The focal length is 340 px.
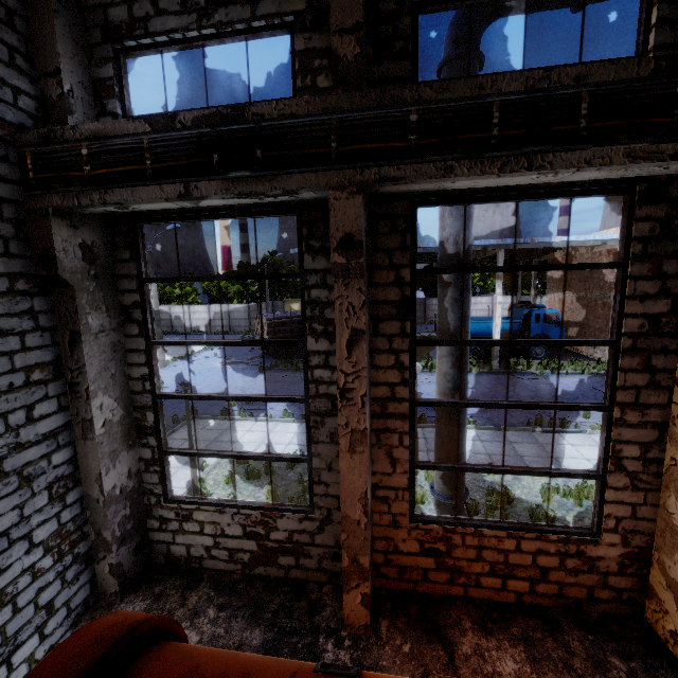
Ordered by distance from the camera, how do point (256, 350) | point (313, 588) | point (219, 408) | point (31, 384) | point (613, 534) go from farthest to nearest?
point (256, 350) > point (219, 408) > point (313, 588) > point (613, 534) > point (31, 384)

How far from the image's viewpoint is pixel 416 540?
18.6 feet

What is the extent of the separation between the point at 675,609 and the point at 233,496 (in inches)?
343

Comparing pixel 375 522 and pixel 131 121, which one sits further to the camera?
pixel 375 522

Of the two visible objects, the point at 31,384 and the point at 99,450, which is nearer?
the point at 31,384

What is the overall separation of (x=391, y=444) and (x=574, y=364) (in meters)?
20.6

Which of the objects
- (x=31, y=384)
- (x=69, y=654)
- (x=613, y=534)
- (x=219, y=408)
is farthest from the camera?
(x=219, y=408)

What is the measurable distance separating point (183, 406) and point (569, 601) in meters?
16.3

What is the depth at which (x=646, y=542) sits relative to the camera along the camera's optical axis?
5094mm

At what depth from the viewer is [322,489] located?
580cm

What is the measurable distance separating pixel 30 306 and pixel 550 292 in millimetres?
36003

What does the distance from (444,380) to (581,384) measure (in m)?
17.1

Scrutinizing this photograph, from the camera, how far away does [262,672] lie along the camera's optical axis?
291 centimetres

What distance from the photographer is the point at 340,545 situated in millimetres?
5910

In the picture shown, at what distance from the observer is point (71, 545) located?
17.7 ft

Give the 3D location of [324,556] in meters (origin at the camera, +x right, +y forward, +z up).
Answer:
(-0.25, 6.00, -3.85)

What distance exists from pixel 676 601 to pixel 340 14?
8.92 metres

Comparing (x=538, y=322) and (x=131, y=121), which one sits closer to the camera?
(x=131, y=121)

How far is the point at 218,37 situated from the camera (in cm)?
499

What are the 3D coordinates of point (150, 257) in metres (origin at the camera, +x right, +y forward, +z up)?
(-13.50, 24.34, 5.82)

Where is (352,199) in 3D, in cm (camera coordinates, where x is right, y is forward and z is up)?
(16, 401, 165)

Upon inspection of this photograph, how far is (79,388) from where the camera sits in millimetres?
5289

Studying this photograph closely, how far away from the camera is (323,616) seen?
5496 millimetres
